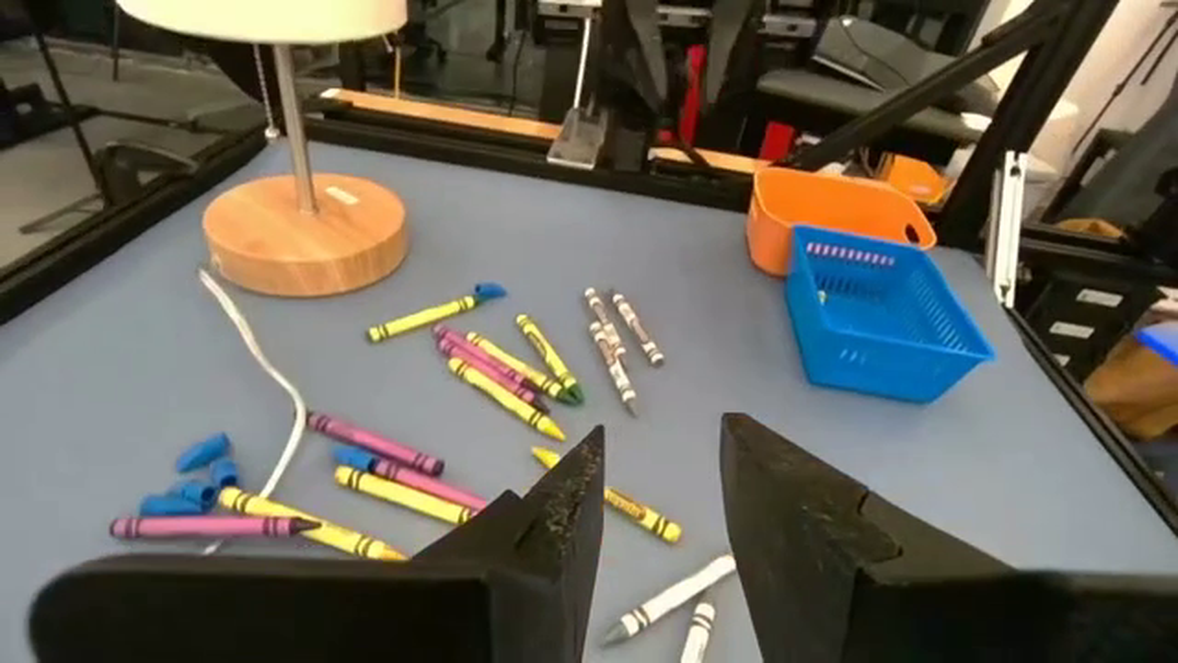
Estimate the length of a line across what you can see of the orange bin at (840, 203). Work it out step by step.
Real span ≈ 16.6 cm
Opposite edges: (748, 221), (928, 221)
Span in pixels = 928 - 748 = 180 px
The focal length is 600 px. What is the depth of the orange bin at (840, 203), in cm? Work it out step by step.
Distance from the camera = focal length · real span / span in pixels = 600 · 16.6 / 180 = 55.3 cm
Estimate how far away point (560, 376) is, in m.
0.380
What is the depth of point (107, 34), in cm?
293.4
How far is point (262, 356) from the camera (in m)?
0.364
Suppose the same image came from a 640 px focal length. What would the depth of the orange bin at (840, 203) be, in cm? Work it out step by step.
Distance from the camera = focal length · real span / span in pixels = 640 · 16.6 / 180 = 59.0 cm
